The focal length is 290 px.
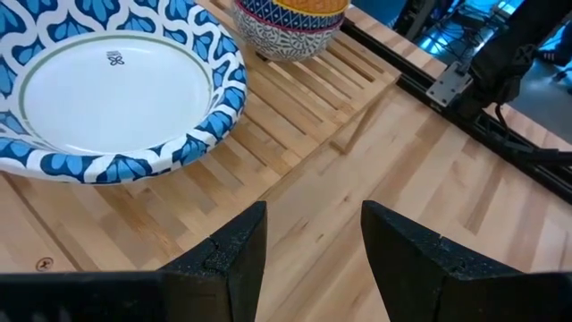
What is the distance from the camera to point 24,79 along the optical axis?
20.4 centimetres

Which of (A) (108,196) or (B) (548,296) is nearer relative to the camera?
(B) (548,296)

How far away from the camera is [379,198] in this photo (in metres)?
0.469

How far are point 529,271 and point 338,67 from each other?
1.433 ft

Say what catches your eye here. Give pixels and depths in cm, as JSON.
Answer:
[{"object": "patterned bowl", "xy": [290, 26], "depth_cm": 25.4}, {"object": "wide blue-and-white bowl", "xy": [117, 89], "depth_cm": 23.1}]

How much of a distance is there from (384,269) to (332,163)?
40.6 cm

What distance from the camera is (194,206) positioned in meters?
0.217

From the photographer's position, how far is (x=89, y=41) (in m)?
0.237

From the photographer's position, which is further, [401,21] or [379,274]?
[401,21]

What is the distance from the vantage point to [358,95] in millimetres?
328

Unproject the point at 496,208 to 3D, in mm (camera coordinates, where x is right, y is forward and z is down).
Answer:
(367, 506, 79)

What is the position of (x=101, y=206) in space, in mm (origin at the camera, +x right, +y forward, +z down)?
(-131, 202, 29)

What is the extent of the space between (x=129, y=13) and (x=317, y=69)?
0.194 meters

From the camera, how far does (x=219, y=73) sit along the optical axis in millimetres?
233

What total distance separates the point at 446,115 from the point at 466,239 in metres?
0.281

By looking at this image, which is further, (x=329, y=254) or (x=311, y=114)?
(x=329, y=254)

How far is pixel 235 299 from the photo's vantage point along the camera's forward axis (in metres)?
0.064

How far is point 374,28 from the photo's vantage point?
772 mm
